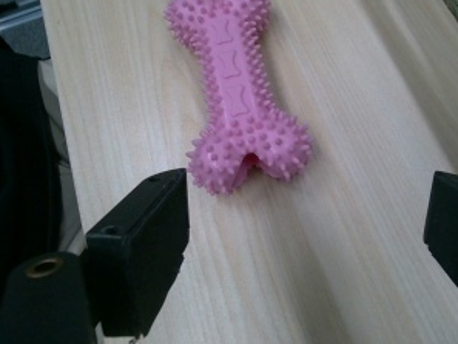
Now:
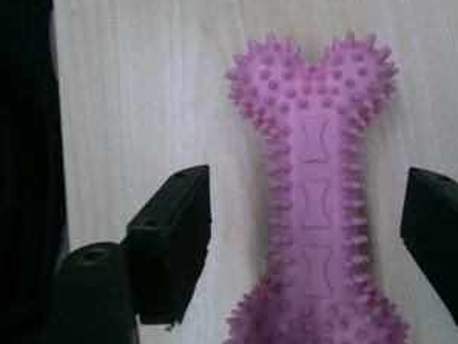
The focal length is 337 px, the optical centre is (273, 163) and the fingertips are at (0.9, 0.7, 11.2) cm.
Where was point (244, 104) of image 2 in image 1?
[176, 27]
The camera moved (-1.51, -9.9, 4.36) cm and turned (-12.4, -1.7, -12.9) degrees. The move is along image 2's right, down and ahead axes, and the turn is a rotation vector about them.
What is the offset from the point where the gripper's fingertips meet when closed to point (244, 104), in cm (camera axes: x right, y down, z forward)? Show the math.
In image 1: (176, 27)
Lens distortion: small
Without the rotation = (176, 27) rotated by (12.4, 1.7, 12.9) degrees = (220, -86)
Shift in y = -86 − 104 = -190 px
Pixels from centre = -86 − 163 = -249 px
Depth = (focal length × move down − pixels from centre × move ahead) ÷ shift = (337 × (-9.9) − (-249) × 4.36) ÷ (-190) = (-3336.3 − (-1085.64)) ÷ (-190) = -2250.66 ÷ (-190) = 11.8 cm
Right of the camera = (x − centre x) × depth ÷ focal length = (244 − 273) × 11.8 ÷ 337 = -1.0 cm
Down from the camera = (y − centre y) × depth ÷ focal length = (104 − 163) × 11.8 ÷ 337 = -2.1 cm
Offset = (right, down, depth) − fingertips = (-1.0, -2.1, 11.8) − (0.9, 0.7, 11.2) = (-1.9, -2.8, 0.6) cm
Between the fingers? no
